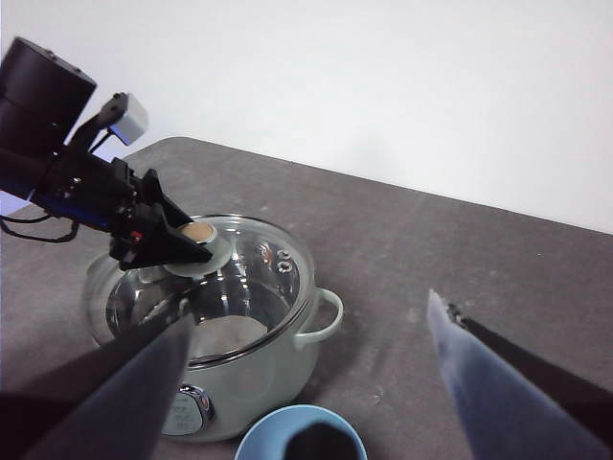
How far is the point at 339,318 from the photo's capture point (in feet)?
1.430

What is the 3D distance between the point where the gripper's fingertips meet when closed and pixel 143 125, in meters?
0.311

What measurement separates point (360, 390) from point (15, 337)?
456 mm

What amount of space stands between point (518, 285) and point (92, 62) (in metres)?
1.105

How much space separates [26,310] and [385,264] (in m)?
0.528

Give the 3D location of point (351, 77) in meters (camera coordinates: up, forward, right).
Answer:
(0.283, 0.807, 0.069)

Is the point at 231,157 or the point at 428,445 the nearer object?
the point at 428,445

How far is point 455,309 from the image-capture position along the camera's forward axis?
601 mm

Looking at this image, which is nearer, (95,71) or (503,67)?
(503,67)

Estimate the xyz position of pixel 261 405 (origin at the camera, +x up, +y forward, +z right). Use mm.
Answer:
(-174, 424, -52)

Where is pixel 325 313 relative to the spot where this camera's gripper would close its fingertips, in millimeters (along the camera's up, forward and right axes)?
(-91, 457, 15)

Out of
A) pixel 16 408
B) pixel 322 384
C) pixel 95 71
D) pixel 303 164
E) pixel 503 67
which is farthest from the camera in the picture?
pixel 95 71

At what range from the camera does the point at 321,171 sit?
936 millimetres

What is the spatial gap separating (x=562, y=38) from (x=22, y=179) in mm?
681

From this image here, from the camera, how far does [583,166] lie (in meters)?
0.693

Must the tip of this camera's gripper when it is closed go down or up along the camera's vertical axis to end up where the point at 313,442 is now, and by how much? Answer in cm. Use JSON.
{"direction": "down", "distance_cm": 18.5}

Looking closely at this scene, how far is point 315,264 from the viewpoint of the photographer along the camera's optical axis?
687mm

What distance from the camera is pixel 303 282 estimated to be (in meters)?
0.451

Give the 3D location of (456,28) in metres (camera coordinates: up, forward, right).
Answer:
(0.312, 0.676, 0.221)

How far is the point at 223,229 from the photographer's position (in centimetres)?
53.0

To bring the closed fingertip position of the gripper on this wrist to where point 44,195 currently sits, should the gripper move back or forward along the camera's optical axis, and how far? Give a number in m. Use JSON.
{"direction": "forward", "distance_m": 0.202}

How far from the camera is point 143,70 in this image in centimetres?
104.3

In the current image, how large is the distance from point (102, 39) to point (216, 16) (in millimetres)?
352

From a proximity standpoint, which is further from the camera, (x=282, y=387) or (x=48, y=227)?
(x=48, y=227)

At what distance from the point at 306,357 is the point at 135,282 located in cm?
21.1

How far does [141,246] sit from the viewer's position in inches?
15.17

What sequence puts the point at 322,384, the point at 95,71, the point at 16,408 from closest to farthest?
the point at 16,408
the point at 322,384
the point at 95,71
